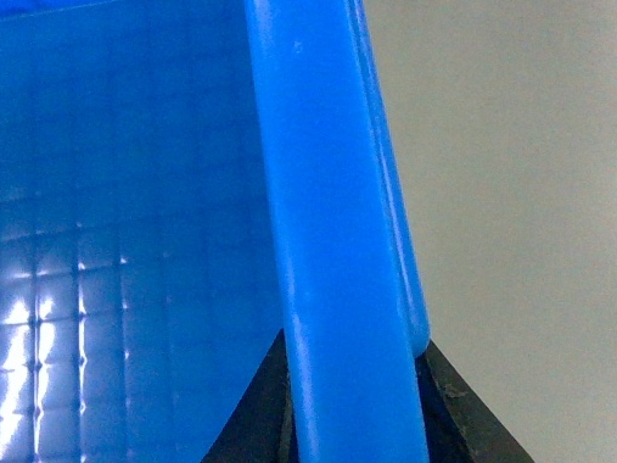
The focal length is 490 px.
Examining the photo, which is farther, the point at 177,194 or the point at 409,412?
the point at 177,194

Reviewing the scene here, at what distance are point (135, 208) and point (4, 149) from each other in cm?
8.2

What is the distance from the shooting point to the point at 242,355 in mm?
216

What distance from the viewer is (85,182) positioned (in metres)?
0.238

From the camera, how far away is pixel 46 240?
0.236 m

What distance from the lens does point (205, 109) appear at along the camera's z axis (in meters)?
0.240

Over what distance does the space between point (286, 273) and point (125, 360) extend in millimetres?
179

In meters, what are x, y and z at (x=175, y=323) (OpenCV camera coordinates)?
(-0.060, 0.042, 0.219)

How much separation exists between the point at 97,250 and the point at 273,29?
0.615ft

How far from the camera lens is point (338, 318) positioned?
0.066 metres

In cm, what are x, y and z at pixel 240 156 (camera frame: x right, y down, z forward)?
(-3.3, -3.6, 23.6)

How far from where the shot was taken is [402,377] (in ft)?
0.210

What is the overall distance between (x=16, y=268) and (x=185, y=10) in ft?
0.514

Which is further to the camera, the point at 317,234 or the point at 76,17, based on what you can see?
the point at 76,17

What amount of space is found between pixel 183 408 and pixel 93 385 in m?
0.044

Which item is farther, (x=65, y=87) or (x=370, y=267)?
(x=65, y=87)

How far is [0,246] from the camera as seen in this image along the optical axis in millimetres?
238

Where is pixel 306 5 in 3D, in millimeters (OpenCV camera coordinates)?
(0, -36, 76)

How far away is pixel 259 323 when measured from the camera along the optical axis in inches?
8.67

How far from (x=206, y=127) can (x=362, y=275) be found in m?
0.189

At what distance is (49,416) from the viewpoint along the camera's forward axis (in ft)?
0.715
